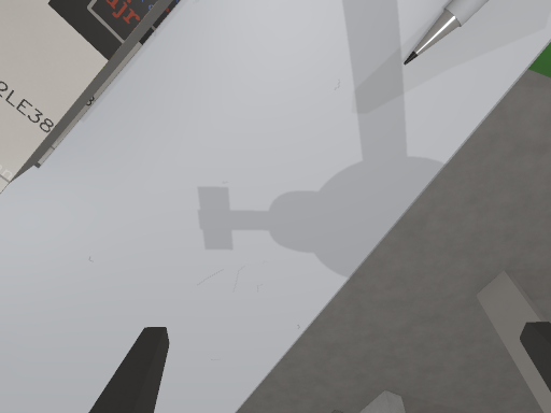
camera depth of the surface at [316, 253] (cm):
17.4
the surface at [508, 116] depth estimate (cm):
107.6
the surface at [243, 326] / the surface at [549, 98] distance (cm):
119.5
